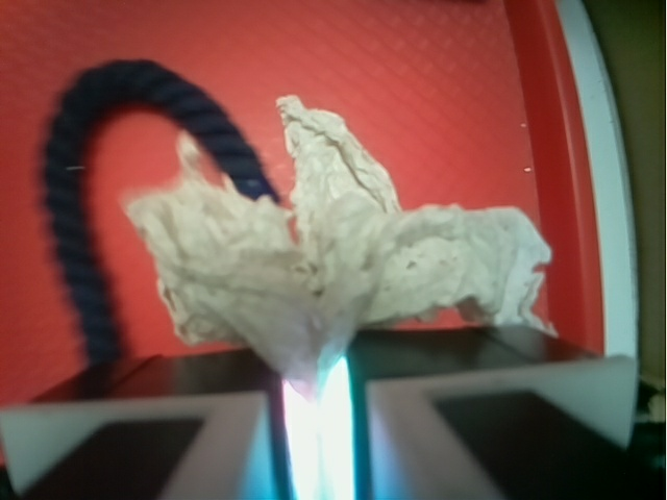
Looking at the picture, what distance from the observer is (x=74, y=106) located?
5.27 inches

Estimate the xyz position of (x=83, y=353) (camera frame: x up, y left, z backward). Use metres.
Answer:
(-0.041, 0.097, -0.138)

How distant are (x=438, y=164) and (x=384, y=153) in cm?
2.6

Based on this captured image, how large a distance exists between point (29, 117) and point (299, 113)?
123mm

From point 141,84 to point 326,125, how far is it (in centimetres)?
7.8

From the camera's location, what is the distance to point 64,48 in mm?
144

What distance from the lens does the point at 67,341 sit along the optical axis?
0.145m

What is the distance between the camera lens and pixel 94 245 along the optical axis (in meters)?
0.143

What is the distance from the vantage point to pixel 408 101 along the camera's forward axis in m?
0.154

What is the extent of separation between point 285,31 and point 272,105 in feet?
0.116

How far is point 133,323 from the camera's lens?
0.478 ft

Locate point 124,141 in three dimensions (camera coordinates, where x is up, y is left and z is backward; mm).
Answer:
(49, 83, -144)

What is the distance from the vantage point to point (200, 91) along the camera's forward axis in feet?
0.448

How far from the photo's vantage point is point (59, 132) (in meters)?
0.134

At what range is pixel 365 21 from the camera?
153 mm

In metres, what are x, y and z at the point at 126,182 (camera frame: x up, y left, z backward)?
(0.031, 0.082, -0.144)

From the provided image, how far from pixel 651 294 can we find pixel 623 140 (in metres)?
0.085

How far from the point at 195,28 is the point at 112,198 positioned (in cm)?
8.4
